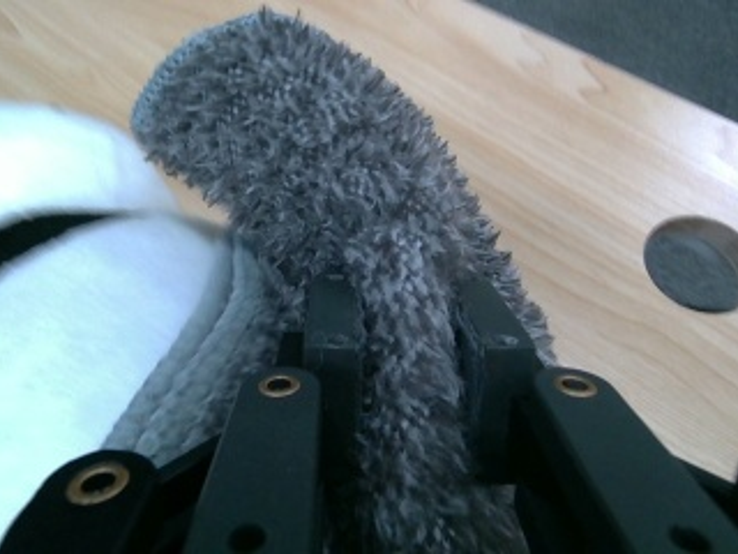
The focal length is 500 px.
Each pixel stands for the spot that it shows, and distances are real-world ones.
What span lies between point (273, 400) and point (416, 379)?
0.083 ft

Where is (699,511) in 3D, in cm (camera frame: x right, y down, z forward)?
(3.3, 2.4, 5.1)

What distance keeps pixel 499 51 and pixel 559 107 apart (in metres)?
0.052

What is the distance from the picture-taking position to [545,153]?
264 millimetres

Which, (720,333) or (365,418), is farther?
(720,333)

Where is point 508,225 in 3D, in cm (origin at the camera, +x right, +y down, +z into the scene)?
(6.9, -2.6, 24.9)

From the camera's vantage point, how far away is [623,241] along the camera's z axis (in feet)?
0.790

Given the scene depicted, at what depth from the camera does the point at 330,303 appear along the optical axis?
8.6cm

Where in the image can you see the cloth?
(330, 174)

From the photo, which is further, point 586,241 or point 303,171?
point 586,241

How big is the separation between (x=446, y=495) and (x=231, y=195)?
72 millimetres

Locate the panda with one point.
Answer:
[17,347]

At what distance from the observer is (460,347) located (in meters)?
0.085

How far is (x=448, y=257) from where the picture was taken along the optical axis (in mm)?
96

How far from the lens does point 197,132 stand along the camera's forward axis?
0.352 feet

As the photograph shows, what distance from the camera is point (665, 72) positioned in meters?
1.093

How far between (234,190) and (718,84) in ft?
4.235

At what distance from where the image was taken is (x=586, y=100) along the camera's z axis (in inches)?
10.89

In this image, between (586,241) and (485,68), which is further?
(485,68)
